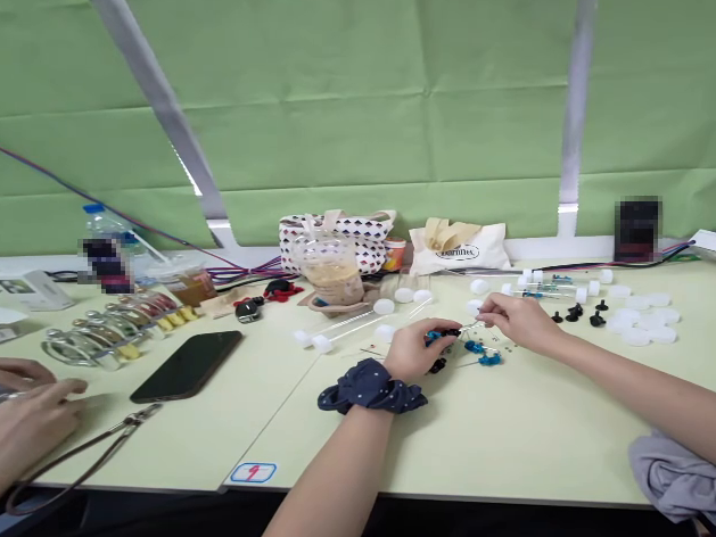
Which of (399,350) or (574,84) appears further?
(574,84)

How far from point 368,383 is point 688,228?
0.69 meters

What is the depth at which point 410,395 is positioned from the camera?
0.35 meters

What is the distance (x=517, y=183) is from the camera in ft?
2.16

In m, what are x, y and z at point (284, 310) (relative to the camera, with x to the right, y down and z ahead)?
(-0.125, 0.103, 0.720)

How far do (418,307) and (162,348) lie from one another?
416 mm

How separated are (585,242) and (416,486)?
63.1cm

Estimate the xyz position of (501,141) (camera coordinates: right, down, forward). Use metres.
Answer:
(0.255, -0.302, 0.634)

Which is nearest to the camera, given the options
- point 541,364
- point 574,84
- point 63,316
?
point 541,364

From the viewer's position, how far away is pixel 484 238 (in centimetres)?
68.8

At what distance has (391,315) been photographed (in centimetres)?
57.7

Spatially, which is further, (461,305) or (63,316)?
(63,316)

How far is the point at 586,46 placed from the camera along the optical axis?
542 millimetres

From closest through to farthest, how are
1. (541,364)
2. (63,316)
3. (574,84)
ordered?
(541,364) → (574,84) → (63,316)

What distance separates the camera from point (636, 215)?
0.60 metres

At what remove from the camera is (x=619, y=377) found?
11.28 inches

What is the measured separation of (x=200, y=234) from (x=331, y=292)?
18.53 inches

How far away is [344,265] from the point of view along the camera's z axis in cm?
62.3

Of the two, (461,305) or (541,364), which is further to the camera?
(461,305)

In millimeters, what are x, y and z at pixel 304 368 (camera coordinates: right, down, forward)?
(-69, 183, 524)

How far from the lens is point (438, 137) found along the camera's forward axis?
0.67 m

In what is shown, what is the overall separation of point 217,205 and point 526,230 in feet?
2.33

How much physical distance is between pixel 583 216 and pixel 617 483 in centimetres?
59.5
